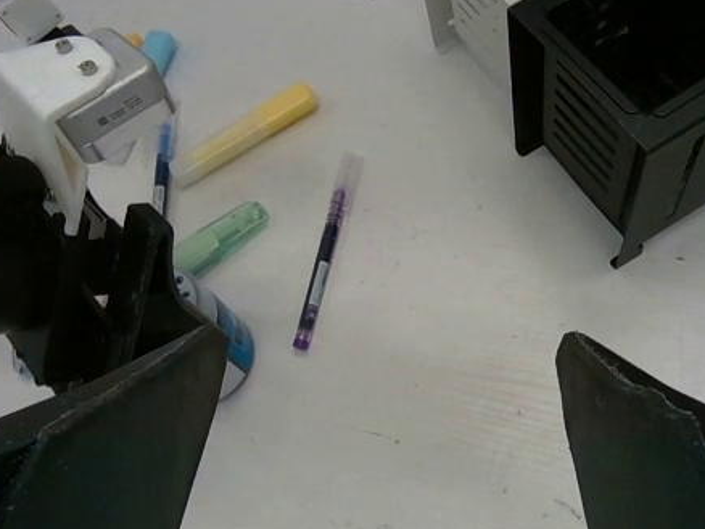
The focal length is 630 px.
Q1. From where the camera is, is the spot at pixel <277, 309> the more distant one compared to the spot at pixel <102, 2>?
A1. no

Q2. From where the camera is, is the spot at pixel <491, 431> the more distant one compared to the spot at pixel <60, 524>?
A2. yes

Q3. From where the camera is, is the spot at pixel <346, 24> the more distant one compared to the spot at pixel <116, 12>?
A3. no

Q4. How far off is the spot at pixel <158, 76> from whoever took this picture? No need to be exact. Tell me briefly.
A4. The spot at pixel <158, 76> sits 25 centimetres from the camera.

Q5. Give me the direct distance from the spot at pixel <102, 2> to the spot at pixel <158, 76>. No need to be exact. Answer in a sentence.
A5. The distance separating the spot at pixel <102, 2> and the spot at pixel <158, 76> is roughly 41 centimetres.

